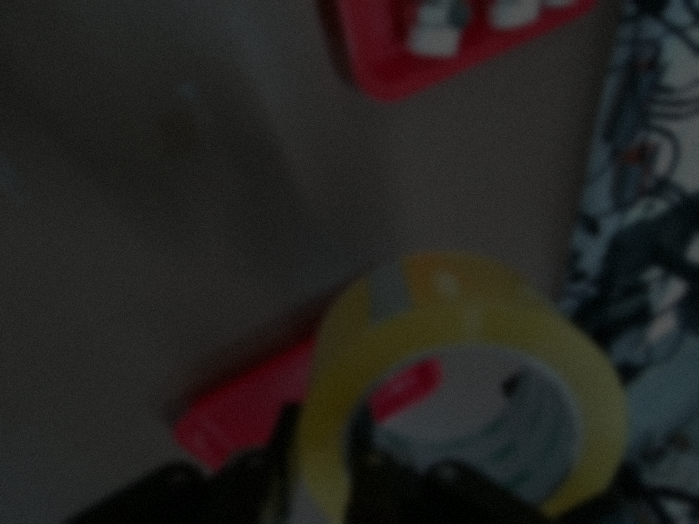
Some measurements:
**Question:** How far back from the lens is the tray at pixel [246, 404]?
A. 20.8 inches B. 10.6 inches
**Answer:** A

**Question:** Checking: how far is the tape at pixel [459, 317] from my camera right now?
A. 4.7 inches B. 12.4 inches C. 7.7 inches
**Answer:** A

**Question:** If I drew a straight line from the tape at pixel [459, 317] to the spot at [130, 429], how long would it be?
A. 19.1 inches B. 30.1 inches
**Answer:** A

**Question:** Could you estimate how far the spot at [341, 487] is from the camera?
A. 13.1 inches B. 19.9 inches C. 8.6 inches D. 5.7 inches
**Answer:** D

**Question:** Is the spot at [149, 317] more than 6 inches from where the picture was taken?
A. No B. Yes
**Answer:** B

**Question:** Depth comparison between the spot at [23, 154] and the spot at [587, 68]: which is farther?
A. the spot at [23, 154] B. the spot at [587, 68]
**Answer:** B

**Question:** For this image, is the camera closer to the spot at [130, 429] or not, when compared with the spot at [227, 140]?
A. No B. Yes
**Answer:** A

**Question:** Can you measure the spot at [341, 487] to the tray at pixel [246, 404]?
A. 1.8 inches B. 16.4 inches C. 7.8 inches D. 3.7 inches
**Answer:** B

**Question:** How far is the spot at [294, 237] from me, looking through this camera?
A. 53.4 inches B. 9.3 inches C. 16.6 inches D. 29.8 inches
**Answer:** C

